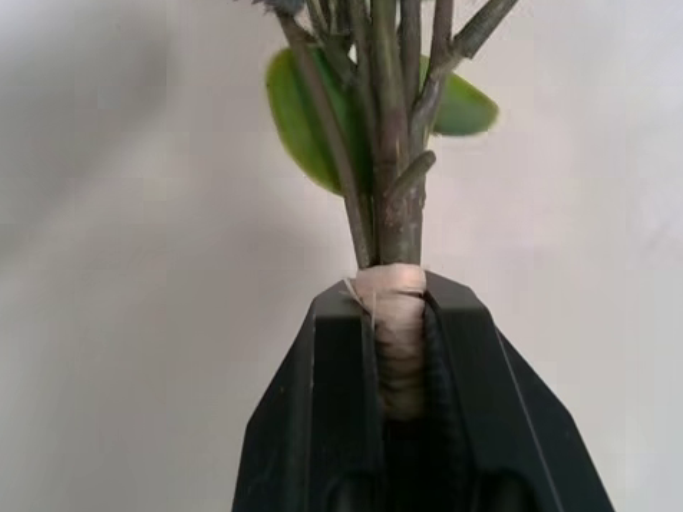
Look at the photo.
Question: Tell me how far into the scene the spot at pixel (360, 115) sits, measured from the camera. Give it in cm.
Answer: ~9.2 centimetres

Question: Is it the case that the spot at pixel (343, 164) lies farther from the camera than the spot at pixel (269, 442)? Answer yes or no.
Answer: yes

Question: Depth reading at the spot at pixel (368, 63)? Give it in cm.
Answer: ~9.0 centimetres

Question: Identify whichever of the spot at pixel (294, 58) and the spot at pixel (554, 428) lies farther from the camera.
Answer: the spot at pixel (294, 58)

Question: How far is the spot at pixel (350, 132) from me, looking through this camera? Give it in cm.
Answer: ~9.3 centimetres

